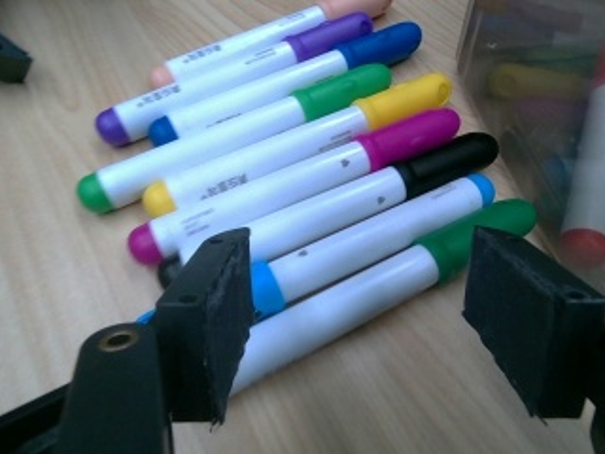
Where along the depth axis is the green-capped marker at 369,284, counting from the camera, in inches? 5.0 in.
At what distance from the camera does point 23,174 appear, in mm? 167 mm.
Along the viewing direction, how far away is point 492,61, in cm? 16.2 cm.
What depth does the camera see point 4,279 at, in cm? 14.4 cm.
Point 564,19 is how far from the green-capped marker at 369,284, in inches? 3.9 in.
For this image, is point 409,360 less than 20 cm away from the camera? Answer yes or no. Yes.
